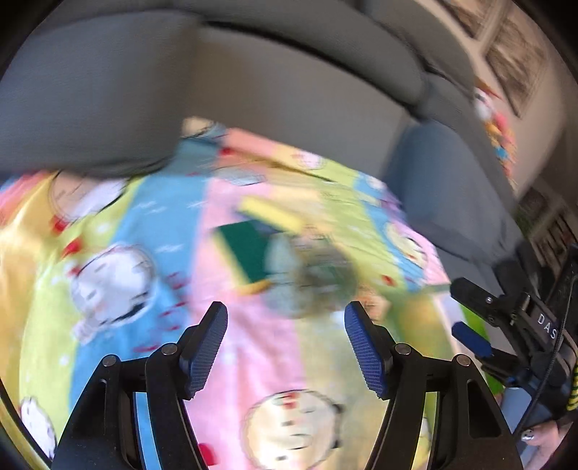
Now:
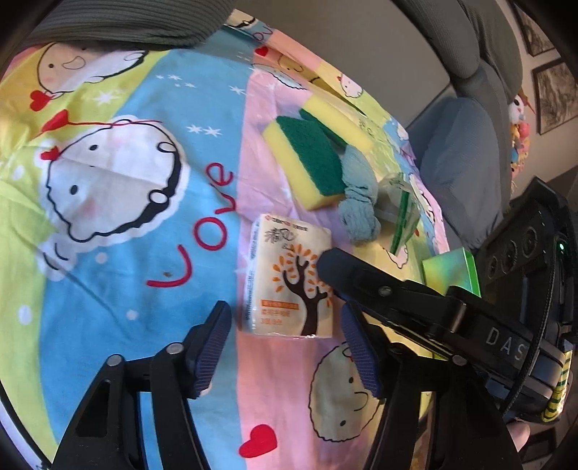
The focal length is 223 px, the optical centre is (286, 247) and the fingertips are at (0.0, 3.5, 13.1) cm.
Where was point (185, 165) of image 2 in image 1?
[157, 276]
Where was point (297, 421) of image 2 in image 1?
[234, 449]
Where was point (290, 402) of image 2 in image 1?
[226, 434]
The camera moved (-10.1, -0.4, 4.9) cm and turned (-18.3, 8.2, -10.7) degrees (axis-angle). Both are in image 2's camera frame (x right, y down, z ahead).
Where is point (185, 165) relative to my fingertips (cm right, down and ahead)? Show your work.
Same point in image 1: (157, 276)
Lens distortion: too large to triangulate
Depth: about 13.3 cm
Right of the camera: about -6.9 cm
Down from the camera: about -5.5 cm
From the fingertips = (right, down, depth) - fingertips = (-6.9, -5.5, 13.3) - (0.0, 3.5, 13.1) = (-6.9, -9.0, 0.2) cm
Between the fingers? no
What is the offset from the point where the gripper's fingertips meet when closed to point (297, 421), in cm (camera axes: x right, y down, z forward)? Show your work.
Same point in image 1: (234, 449)
Lens distortion: too large to triangulate
Depth: about 11.6 cm
Right of the camera: about 0.7 cm
Down from the camera: about 11.6 cm
From the fingertips = (right, down, depth) - fingertips = (0.7, 11.6, 11.6) - (0.0, 3.5, 13.1) = (0.7, 8.1, -1.5) cm
Between the fingers? no
